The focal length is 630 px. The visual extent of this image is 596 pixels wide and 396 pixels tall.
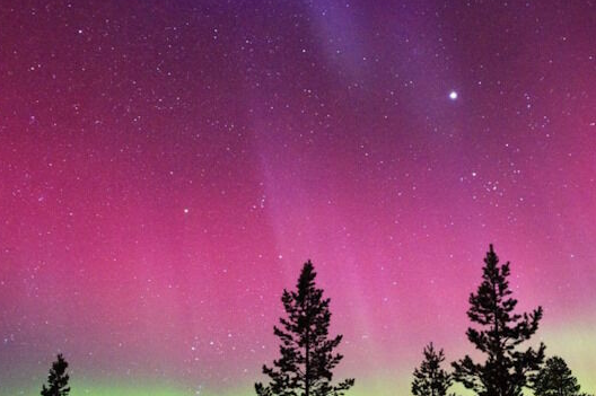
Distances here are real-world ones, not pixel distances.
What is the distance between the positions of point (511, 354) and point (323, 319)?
8.95 meters

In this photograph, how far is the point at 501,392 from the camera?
25.8 metres

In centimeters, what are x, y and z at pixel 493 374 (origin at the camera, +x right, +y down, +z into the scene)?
(856, 781, 2611)

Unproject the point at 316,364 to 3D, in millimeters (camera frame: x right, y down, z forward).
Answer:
(885, 7849, 28758)

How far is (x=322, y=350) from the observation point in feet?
95.3

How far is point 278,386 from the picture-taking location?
28608mm

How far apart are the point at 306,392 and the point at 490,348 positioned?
8.63 meters

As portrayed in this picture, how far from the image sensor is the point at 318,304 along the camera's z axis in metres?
30.0

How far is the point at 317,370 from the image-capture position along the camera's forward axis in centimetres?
2864

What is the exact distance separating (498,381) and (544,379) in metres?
9.91

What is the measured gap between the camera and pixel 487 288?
28.3 meters

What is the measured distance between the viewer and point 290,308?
1191 inches

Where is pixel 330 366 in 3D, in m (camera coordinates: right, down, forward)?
(1.50, 7.89, 28.64)

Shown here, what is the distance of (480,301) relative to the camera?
28085 mm

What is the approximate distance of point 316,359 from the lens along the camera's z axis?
28.9 meters
